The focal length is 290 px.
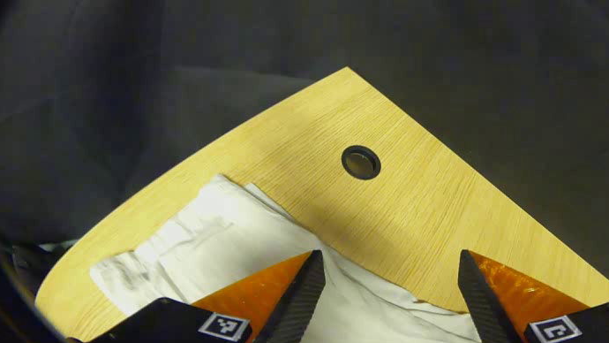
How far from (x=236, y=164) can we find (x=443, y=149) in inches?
13.48

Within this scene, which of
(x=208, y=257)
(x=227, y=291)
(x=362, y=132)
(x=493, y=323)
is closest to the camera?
(x=493, y=323)

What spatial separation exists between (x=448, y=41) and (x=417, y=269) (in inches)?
13.97

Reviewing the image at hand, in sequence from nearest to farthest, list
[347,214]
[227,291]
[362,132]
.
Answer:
[227,291] < [347,214] < [362,132]

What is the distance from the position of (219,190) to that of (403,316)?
266 millimetres

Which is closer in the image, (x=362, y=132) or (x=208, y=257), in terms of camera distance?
(x=208, y=257)

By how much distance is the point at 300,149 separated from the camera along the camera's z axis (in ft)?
1.288

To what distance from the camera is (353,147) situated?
1.360 feet

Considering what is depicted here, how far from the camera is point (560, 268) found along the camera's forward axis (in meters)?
0.354

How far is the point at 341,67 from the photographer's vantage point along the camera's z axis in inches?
19.44

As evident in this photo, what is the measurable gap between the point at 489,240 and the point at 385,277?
0.204 meters

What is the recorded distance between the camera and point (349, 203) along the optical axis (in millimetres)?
369

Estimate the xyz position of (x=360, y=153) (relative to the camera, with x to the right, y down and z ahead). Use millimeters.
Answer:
(83, -30, 412)

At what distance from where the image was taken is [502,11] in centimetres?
21.0

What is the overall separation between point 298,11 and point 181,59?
0.760 ft

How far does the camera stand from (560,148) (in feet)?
0.869

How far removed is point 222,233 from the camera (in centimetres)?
29.4

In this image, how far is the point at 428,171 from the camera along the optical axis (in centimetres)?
42.2

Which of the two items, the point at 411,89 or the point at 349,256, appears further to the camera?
the point at 411,89

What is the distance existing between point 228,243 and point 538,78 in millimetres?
419

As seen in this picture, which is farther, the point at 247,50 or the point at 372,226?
the point at 247,50

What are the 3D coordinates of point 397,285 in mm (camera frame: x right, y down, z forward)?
(104, 163, 313)

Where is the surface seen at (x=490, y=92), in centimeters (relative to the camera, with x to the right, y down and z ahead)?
(24.3, -11.9, 30.2)
